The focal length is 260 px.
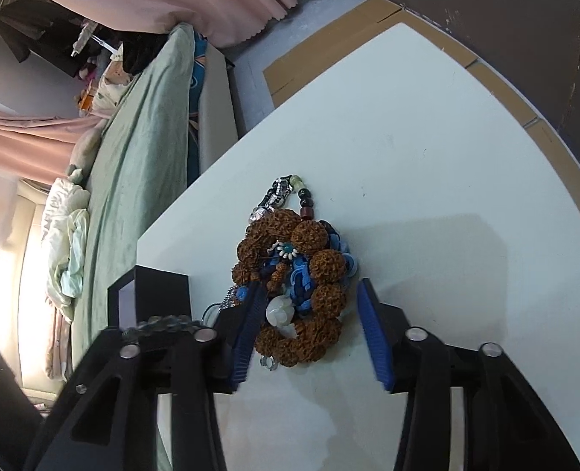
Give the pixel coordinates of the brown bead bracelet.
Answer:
(309, 287)

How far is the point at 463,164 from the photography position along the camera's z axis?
0.384ft

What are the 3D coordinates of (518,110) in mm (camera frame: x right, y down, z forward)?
(562, -302, 406)

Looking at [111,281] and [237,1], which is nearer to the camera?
[111,281]

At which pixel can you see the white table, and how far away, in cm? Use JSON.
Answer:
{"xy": [437, 159], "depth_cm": 12.8}

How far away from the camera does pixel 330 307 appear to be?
12.7 cm

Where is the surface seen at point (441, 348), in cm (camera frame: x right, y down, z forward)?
(4.5, 3.5, 6.5)

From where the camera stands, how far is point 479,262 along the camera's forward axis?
0.104m

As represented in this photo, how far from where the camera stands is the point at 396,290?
130 mm

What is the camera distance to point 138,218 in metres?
0.421

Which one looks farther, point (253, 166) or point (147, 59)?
point (147, 59)

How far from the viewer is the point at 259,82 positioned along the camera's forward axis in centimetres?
108.9

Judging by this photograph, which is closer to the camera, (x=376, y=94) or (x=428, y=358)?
(x=428, y=358)

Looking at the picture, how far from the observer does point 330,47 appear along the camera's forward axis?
855 mm

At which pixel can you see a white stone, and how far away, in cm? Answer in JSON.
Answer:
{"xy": [281, 311], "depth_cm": 14.8}

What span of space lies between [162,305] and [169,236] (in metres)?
0.108

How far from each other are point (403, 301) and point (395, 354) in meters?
0.063

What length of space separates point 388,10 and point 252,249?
1.136m

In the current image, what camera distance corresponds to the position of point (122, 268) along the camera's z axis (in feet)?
1.318

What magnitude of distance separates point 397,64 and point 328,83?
0.062 meters
